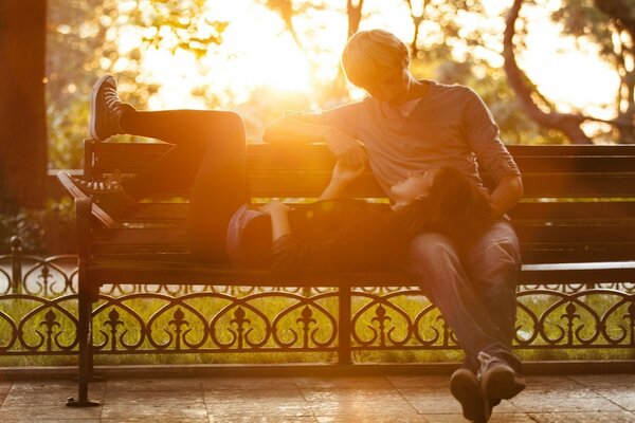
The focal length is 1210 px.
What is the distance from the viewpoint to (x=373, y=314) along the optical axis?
715cm

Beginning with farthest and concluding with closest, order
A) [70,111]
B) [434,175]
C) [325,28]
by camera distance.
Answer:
[70,111] → [325,28] → [434,175]

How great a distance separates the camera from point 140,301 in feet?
25.3

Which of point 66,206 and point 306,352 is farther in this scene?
point 66,206

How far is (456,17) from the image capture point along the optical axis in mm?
17953

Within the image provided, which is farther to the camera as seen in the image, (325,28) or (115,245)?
(325,28)

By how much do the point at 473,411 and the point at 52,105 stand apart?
3931 centimetres

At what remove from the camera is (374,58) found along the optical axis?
15.8 feet

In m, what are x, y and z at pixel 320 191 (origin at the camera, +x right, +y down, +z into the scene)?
(0.01, -0.10, 6.08)

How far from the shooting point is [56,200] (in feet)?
51.6

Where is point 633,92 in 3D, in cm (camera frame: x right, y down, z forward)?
(923, -348, 3531)

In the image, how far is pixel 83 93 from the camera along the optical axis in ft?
146

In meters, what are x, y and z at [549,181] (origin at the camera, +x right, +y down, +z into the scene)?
(1.18, -0.15, 6.15)

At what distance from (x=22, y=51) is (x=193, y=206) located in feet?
35.6

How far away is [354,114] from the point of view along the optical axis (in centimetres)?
543

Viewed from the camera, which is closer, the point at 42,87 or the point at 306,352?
the point at 306,352

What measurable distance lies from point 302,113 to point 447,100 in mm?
798

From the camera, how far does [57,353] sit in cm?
569

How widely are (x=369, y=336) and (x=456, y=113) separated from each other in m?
2.02

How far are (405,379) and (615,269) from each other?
3.69 ft

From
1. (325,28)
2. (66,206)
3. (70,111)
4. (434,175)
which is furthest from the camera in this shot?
(70,111)

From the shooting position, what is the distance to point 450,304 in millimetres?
4324

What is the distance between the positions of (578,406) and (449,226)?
1148 millimetres
